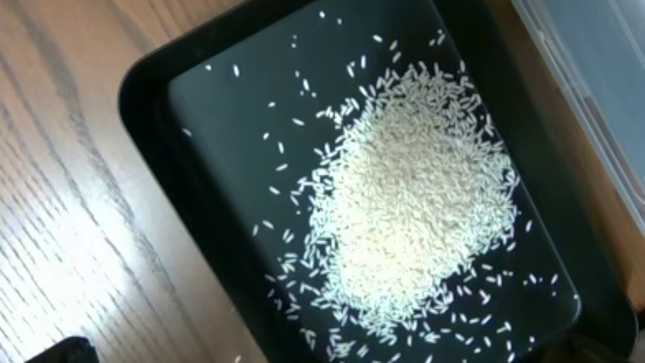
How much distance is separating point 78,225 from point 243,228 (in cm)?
9.3

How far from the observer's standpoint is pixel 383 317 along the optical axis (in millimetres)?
322

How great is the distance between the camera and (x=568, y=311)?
336 mm

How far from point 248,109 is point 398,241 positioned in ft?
0.380

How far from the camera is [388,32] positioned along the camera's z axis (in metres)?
0.301

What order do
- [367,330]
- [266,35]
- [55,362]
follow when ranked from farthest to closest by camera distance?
[367,330] > [266,35] > [55,362]

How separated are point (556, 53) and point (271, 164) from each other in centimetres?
17.7

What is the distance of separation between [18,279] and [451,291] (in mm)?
251

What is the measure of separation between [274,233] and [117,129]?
0.345 feet

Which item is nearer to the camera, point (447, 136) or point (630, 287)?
point (447, 136)

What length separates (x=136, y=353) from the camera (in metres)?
0.314

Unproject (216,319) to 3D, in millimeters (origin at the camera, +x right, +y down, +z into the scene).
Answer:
(-62, 81, 316)

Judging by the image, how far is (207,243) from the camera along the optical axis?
302mm

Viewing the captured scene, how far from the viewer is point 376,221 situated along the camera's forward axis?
1.030 ft

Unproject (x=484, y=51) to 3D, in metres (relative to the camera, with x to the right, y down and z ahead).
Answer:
(0.090, -0.072, 0.297)

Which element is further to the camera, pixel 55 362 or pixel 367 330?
pixel 367 330

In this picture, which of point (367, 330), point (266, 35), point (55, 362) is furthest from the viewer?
point (367, 330)

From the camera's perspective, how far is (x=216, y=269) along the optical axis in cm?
29.3

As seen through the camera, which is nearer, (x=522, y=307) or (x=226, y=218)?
(x=226, y=218)

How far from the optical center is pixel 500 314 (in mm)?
330

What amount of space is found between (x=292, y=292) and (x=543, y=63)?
0.655ft

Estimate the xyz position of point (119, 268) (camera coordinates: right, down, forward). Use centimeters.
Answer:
(-11.6, 5.0, 30.7)

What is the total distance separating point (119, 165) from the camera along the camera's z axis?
299mm
